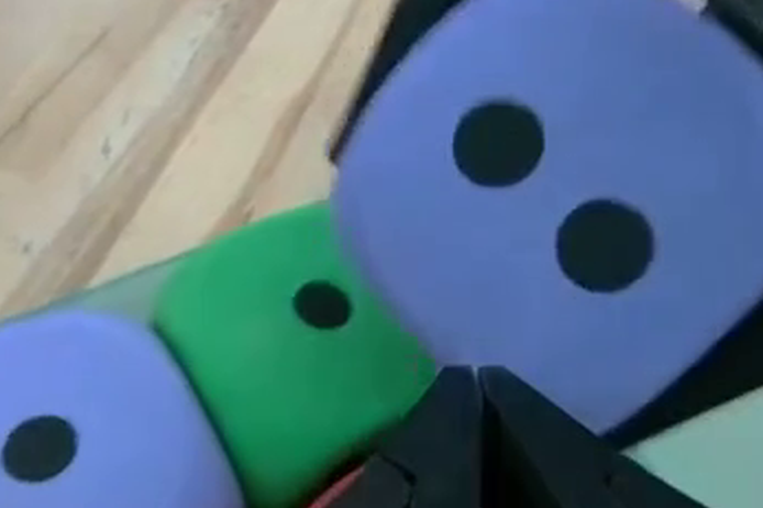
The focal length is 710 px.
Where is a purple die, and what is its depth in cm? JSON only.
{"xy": [583, 192], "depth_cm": 13.2}
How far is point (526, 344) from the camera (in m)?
0.135
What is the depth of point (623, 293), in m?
0.132
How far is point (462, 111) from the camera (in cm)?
13.5
